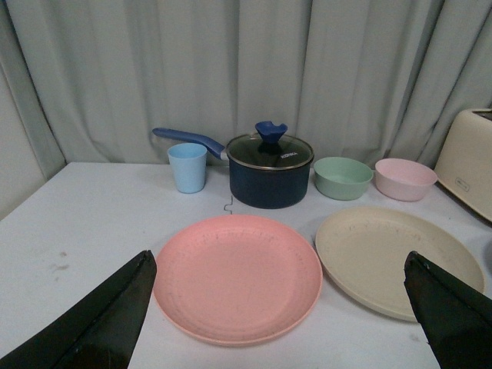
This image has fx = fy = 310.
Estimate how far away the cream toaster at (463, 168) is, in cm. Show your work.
True span: about 18.1 cm
Opposite edges: (463, 111), (463, 201)
Apparent span = 201 - 111 = 90 px
Distance = focal length * true span / apparent span = 310 * 18.1 / 90 = 62.3 cm
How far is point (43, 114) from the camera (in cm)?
63.3
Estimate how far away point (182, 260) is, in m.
0.447
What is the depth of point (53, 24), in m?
0.535
